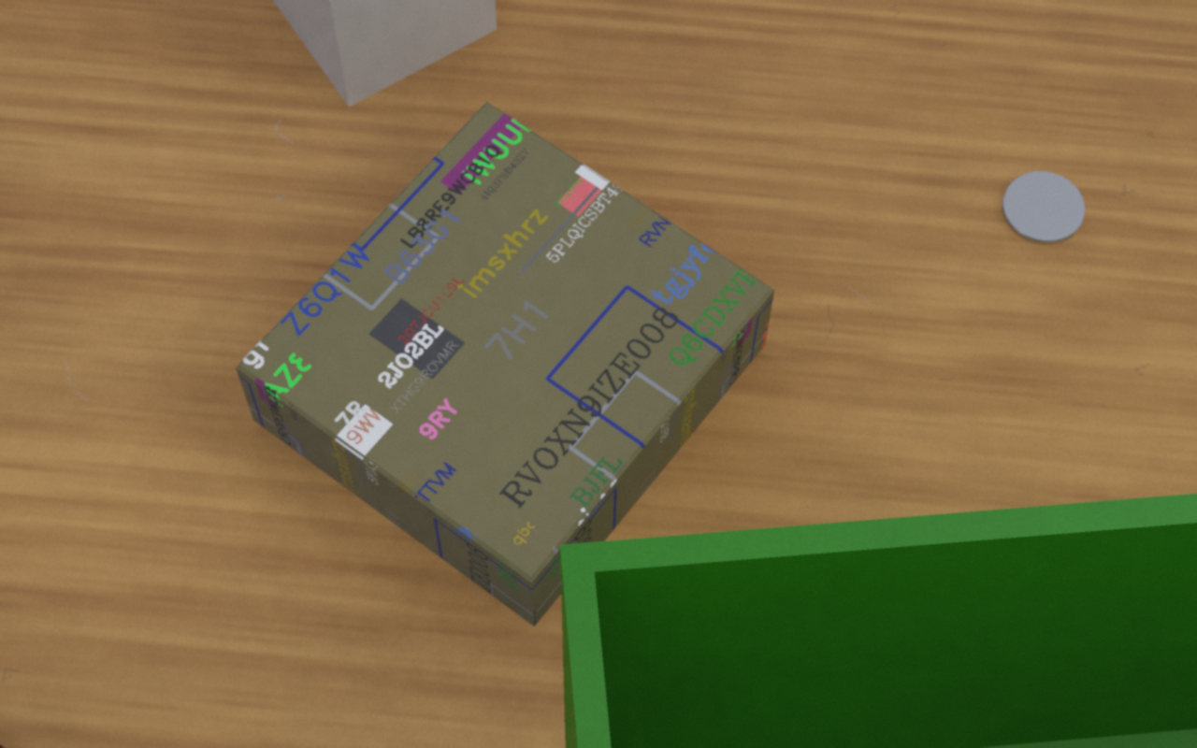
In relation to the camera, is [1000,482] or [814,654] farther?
[1000,482]

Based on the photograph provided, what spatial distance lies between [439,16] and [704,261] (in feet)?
0.308

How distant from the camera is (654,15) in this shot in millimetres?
500

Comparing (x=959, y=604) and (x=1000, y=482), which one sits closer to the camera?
(x=959, y=604)

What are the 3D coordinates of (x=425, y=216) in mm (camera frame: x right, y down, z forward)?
(-37, -34, 442)

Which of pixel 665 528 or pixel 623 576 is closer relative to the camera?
pixel 623 576

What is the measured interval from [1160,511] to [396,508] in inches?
6.80

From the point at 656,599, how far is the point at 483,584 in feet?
0.375

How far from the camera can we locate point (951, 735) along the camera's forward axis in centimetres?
40.6

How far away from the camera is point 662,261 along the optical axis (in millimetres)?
438

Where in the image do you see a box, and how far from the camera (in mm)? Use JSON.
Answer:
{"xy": [507, 357], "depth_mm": 427}

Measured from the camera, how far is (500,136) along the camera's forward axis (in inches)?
17.78

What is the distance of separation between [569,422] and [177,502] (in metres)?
0.089

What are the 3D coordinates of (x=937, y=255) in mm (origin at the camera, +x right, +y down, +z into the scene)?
(78, -27, 471)

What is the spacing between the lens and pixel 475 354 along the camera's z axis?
16.84 inches

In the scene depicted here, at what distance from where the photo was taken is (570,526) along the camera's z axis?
0.411 m

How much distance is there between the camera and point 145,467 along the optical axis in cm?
44.6

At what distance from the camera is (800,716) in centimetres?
38.5
